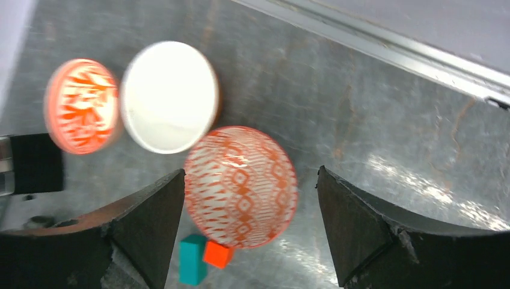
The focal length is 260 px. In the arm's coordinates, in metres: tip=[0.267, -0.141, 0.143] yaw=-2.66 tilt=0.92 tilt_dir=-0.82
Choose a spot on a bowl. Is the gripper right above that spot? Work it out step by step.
Bowl: at (239, 179)
Where the gripper would land: (285, 162)
Error right in the picture ≈ -0.042 m
Error up in the picture ≈ -0.016 m
Picture right, in the arm's axes = (cos(yaw), sin(yaw)) = (cos(-2.66), sin(-2.66)) = (-0.886, -0.463)
Picture up, in the arm's axes = (-sin(yaw), cos(yaw)) = (0.463, -0.886)
Move = error right × picture right + error up × picture up = -0.042 × (-0.886, -0.463) + (-0.016) × (0.463, -0.886) = (0.030, 0.034) m
Goal = tip + move = (0.267, -0.141) + (0.030, 0.034) = (0.297, -0.107) m
Distance to move = √(0.030² + 0.034²) = 0.045 m
Lined up (within 0.02 m)? 0.045 ≥ 0.02, so no
